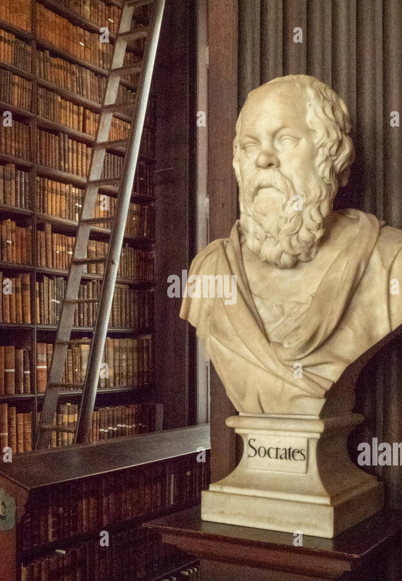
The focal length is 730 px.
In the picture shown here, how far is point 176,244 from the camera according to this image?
4.67m

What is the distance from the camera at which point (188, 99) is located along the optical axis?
4.65 meters

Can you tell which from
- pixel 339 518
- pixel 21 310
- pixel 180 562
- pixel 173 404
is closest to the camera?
pixel 339 518

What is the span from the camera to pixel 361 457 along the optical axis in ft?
5.79

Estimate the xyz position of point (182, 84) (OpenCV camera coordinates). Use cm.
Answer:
(-12, -130, 468)

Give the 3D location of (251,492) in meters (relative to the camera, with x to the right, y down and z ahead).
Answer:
(0.10, 0.42, 1.49)

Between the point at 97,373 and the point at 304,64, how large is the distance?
83.6 inches

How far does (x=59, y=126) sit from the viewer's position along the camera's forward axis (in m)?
4.03

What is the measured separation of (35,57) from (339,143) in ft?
9.07

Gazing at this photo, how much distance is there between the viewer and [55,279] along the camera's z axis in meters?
3.97

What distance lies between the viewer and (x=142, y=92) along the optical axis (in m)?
3.90

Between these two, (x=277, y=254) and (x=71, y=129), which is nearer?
(x=277, y=254)

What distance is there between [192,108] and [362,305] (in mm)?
3390

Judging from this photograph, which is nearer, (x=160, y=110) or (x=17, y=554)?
(x=17, y=554)

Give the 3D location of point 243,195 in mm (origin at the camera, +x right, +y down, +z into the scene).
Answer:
(90, -200, 1553)

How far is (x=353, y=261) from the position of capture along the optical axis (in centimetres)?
149

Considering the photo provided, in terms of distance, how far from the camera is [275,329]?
156cm

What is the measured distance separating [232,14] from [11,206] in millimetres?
2026

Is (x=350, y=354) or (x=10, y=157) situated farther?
(x=10, y=157)

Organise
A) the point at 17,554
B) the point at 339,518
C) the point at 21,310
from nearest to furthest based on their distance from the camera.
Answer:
the point at 339,518 < the point at 17,554 < the point at 21,310

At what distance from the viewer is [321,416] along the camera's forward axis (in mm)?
1481

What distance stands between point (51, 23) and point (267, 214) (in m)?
2.96

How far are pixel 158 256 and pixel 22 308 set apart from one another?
4.09 feet
